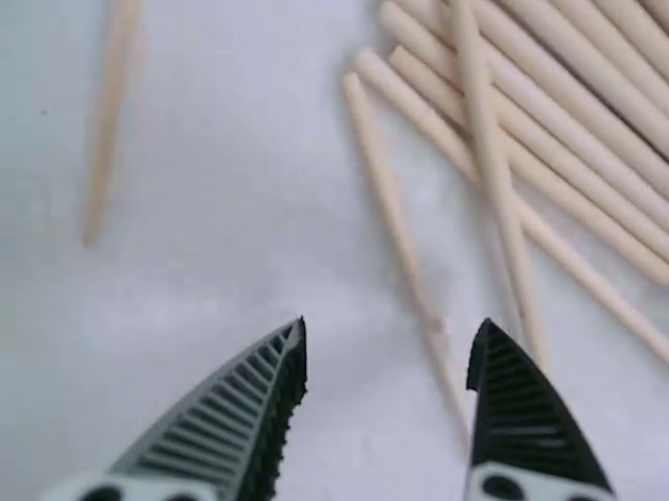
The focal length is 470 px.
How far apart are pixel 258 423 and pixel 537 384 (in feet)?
0.184

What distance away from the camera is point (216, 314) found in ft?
0.501

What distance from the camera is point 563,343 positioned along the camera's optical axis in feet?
0.503

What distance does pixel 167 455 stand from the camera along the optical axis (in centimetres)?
8.5

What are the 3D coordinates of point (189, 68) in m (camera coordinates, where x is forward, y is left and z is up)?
(0.123, 0.035, 0.046)

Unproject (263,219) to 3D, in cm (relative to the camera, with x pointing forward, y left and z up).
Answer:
(14.1, 1.8, 0.8)

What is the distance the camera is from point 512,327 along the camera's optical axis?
0.157m

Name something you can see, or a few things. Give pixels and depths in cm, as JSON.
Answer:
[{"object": "single chopstick", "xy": [106, 125], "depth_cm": 12.8}]

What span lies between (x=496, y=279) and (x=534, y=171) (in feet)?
0.114

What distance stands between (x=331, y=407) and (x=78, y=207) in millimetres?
104

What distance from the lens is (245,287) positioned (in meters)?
0.149

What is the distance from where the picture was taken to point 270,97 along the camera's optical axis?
12.7cm

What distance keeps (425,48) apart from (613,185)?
6.8 cm

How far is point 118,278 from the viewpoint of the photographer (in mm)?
147

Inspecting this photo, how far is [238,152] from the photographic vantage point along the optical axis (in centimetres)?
13.2
